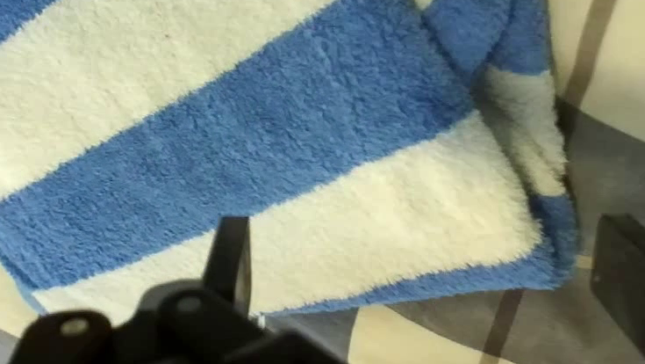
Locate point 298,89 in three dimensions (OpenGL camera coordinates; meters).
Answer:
(-0.011, 0.042, -0.288)

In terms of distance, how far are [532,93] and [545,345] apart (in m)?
0.139

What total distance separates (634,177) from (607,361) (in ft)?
0.348

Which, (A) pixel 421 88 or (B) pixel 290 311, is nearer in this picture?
(A) pixel 421 88

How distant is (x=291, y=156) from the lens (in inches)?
12.17

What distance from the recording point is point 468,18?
258 mm

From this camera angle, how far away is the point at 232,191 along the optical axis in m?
0.335

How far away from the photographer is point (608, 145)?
0.286 meters

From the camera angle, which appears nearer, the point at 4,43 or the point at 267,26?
the point at 267,26

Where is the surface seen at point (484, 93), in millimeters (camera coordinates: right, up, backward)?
(72, 39, -287)

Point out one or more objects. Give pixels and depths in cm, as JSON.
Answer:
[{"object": "towel", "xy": [204, 79], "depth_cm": 30.8}]

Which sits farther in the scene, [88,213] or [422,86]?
[88,213]

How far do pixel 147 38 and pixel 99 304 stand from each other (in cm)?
20.1

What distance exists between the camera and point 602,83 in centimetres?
27.4

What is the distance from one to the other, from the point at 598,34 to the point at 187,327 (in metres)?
0.224

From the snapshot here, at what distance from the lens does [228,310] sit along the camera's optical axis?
11.2 cm

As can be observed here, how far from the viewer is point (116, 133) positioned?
341 mm

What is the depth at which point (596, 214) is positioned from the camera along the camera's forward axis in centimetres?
30.4
